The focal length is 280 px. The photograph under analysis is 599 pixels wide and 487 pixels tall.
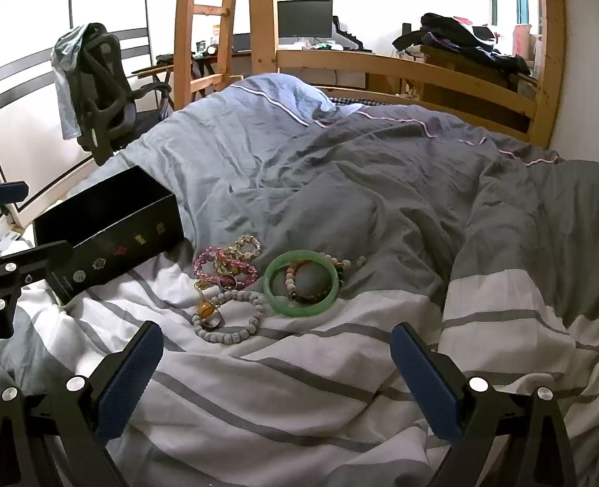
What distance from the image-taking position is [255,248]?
0.310 m

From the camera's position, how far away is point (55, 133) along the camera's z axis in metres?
1.346

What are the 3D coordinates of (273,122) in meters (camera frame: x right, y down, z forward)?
(-0.053, -0.268, 0.577)

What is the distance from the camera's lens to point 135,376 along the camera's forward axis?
0.244ft

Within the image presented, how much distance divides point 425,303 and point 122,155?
52.4 cm

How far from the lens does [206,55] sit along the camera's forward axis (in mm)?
1518

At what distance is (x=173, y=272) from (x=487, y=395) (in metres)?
0.294

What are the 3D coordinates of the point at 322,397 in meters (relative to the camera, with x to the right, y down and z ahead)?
(0.018, 0.110, 0.179)

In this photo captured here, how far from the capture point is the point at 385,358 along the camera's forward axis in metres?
0.199

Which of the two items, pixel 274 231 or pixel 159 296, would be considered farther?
pixel 274 231

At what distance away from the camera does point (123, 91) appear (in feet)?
3.577

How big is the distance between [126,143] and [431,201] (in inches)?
61.37

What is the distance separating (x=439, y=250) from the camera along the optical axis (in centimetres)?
29.5

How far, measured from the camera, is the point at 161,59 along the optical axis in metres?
1.537

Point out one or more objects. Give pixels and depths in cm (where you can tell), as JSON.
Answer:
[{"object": "pink bead bracelet", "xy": [224, 265]}, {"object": "grey duvet", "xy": [368, 175], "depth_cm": 39.9}, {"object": "white striped sheet", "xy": [301, 400], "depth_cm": 17.5}, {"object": "open black box", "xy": [116, 233], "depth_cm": 24.1}, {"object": "green bangle", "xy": [303, 288]}, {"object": "gold bracelet", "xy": [245, 247]}]

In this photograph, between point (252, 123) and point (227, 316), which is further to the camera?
point (252, 123)

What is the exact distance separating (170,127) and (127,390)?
0.543 meters

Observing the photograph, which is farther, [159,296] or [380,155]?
[380,155]
